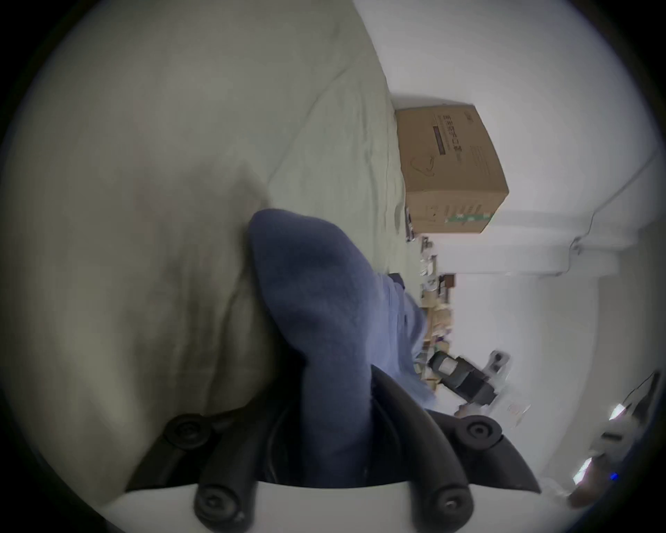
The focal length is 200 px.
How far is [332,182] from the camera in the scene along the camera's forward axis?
0.15m

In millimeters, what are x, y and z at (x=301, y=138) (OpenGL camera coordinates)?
(-20, 84, -110)

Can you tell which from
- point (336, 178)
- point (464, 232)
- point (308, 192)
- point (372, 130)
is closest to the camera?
point (308, 192)

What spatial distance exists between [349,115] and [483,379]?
1.256 ft

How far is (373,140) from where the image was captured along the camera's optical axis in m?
0.27

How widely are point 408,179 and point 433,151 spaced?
0.687 feet

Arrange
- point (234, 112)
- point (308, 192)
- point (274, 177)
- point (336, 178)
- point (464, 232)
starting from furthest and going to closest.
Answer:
point (464, 232), point (336, 178), point (308, 192), point (274, 177), point (234, 112)

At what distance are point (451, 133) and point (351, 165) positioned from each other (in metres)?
0.94

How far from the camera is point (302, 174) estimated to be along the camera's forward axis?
0.373 feet

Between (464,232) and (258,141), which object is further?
(464,232)

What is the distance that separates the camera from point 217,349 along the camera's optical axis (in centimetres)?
6.4

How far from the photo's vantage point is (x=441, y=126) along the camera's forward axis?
0.74m

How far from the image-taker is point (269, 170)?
0.288ft

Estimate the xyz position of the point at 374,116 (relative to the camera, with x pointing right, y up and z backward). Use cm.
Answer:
(7.8, 28.8, -30.0)

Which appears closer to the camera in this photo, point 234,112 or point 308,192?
point 234,112

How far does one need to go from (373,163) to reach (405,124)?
90.1 cm

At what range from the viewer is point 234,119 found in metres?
0.06

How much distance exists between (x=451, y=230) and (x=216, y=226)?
4.393ft

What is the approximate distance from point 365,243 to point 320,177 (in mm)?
105

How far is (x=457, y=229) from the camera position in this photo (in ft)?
3.55

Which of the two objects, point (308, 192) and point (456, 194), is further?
point (456, 194)

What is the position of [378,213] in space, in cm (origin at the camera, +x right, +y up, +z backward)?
(6.4, 7.8, -27.1)

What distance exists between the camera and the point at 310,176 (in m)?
0.12
